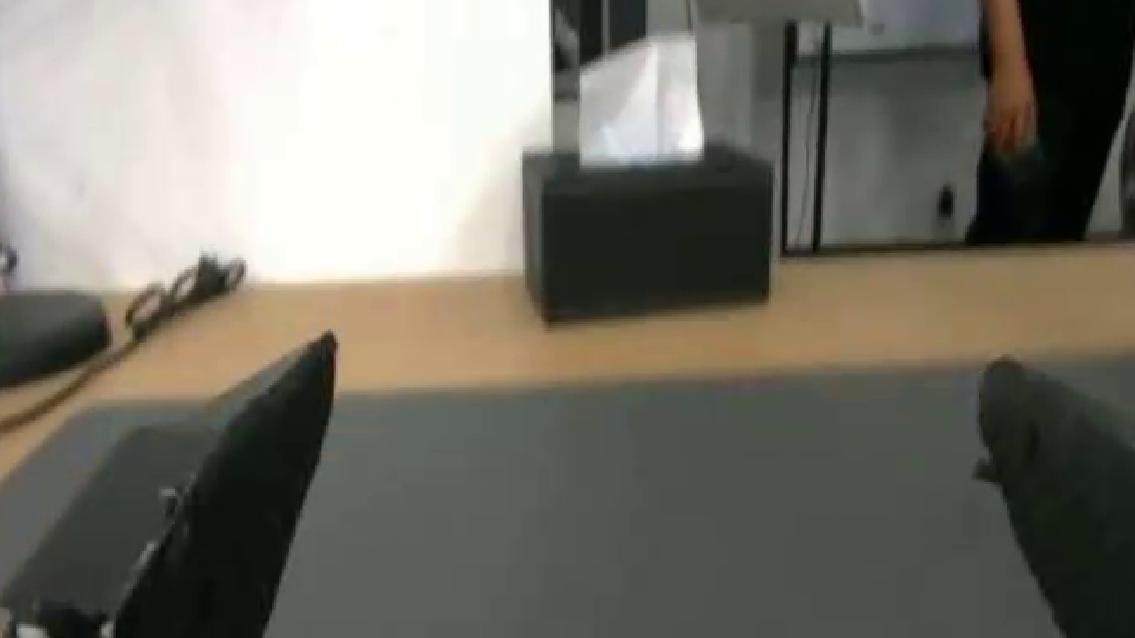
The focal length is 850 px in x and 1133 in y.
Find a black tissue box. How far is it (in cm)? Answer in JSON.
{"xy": [662, 234], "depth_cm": 70.5}
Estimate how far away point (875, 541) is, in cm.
42.3
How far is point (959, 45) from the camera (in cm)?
279.9
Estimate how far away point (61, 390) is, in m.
0.615
